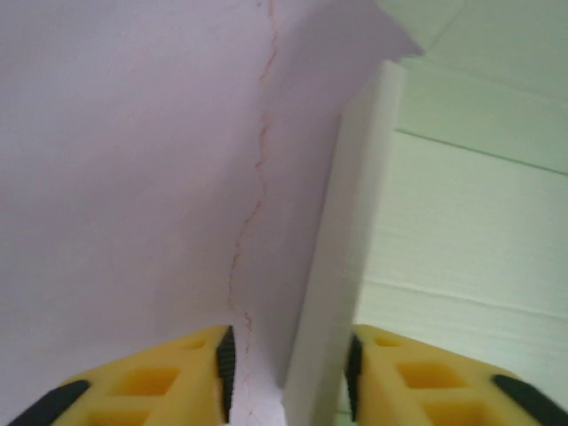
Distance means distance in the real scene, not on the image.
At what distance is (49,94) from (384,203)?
11.3 cm

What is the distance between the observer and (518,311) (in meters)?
0.129

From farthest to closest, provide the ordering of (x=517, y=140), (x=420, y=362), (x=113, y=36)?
(x=517, y=140)
(x=113, y=36)
(x=420, y=362)

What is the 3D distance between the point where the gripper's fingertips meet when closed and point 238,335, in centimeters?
2.8

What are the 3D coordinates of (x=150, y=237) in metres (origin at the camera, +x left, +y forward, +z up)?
(0.043, 0.110, -0.008)

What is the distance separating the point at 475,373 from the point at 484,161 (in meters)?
0.087

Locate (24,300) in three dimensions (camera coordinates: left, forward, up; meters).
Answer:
(0.080, 0.106, -0.027)

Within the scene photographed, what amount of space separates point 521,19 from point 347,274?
11.9 cm

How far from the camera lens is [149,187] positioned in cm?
11.0

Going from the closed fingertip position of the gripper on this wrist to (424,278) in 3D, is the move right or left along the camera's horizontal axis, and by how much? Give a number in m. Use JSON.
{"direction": "right", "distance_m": 0.048}

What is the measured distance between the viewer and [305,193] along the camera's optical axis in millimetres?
117

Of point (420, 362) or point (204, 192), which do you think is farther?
point (204, 192)

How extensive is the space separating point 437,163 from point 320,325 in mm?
72

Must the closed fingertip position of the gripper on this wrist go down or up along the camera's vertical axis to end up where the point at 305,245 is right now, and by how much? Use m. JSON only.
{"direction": "up", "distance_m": 0.024}

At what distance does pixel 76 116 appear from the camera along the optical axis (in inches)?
4.20

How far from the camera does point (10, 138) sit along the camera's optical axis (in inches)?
4.10

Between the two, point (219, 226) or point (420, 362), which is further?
point (219, 226)

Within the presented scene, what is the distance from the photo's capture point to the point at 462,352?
0.414ft

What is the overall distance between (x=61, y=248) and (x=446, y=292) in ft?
0.426

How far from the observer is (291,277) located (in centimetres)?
11.7

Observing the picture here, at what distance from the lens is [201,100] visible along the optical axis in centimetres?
11.2

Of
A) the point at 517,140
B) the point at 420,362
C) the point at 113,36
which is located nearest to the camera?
the point at 420,362

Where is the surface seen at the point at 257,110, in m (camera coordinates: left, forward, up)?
(0.009, 0.114, 0.033)

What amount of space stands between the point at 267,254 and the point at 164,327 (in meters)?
0.040

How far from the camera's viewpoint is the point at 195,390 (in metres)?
0.061

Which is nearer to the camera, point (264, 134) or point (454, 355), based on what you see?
point (454, 355)

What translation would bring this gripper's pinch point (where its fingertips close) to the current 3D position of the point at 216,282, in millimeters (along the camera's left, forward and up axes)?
(24, 20, 12)
